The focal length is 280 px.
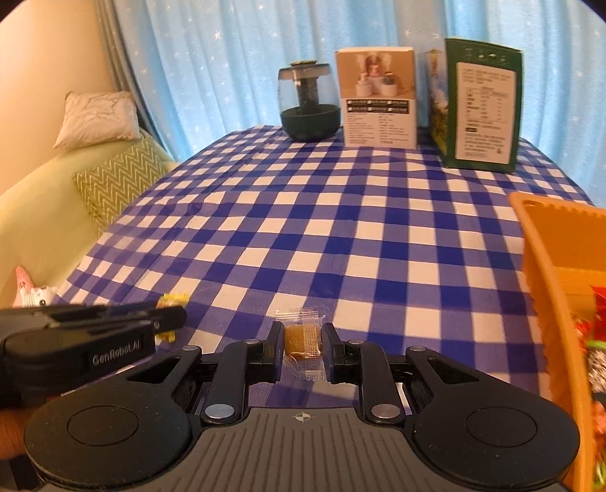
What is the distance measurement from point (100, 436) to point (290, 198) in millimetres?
347

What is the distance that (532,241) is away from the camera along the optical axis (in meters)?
0.155

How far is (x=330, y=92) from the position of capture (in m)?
0.504

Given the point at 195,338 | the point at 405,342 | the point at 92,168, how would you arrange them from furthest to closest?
1. the point at 92,168
2. the point at 195,338
3. the point at 405,342

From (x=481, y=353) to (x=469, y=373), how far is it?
0.136 m

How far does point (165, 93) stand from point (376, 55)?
1.145 metres

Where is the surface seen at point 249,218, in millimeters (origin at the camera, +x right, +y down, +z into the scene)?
(-65, -54, 348)

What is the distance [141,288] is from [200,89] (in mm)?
1047

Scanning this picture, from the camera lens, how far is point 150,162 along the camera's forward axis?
1.078m

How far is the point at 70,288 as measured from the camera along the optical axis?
0.305 meters

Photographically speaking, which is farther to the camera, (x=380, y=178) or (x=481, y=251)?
(x=380, y=178)

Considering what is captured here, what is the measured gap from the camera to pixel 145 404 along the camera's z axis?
0.177 feet

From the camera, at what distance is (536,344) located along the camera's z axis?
0.522 feet

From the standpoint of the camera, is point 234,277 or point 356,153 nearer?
point 234,277

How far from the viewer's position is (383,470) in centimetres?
3.9

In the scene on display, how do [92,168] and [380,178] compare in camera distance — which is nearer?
[380,178]

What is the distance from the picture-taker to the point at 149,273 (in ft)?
0.979

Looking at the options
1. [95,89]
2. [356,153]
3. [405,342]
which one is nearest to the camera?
[405,342]

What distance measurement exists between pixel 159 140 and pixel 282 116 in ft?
3.493

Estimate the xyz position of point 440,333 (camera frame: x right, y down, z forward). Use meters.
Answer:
(0.105, 0.054, 0.192)

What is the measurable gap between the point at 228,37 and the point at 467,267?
3.296 feet

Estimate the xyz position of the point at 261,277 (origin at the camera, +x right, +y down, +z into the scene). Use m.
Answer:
(-0.038, 0.015, 0.267)

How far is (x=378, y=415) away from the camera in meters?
0.055
